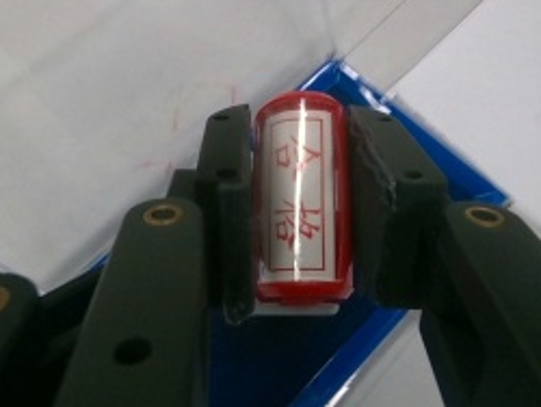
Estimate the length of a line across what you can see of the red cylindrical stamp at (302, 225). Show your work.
Physical size: about 4.8 cm
Endpoints: (298, 91), (305, 303)
Size in the image = sqrt((305 - 298)^2 + (303 - 91)^2) = 212 px
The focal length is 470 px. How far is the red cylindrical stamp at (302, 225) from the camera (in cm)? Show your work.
Distance from the camera = focal length * physical size / size in the image = 470 * 4.8 / 212 = 10.6 cm
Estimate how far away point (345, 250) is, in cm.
10.3
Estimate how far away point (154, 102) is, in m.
0.195
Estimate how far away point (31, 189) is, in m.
0.182
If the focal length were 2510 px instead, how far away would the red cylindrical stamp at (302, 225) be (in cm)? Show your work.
Distance from the camera = focal length * physical size / size in the image = 2510 * 4.8 / 212 = 56.8 cm
